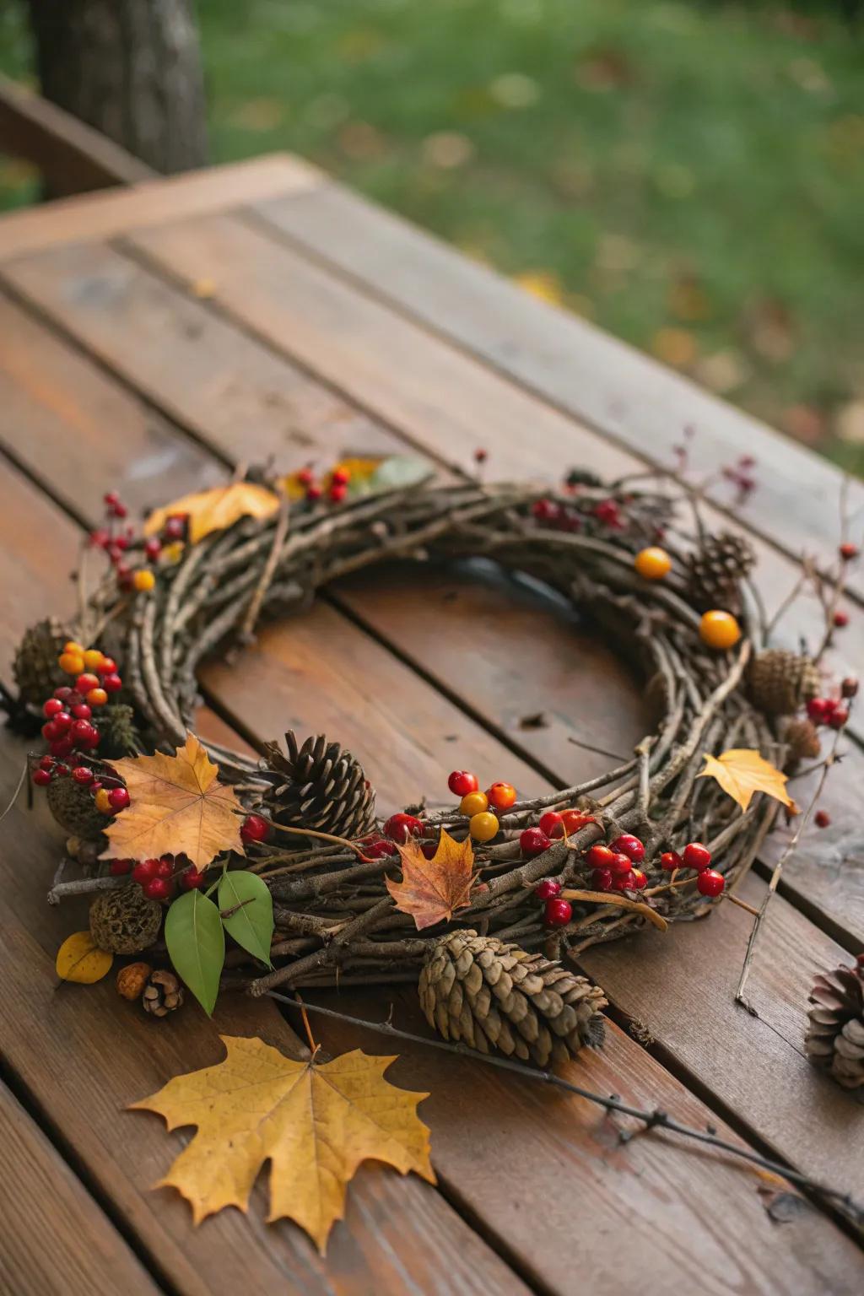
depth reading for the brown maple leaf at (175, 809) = 801 mm
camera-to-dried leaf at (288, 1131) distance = 751 mm
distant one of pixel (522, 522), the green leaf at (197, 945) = Pixel (522, 522)
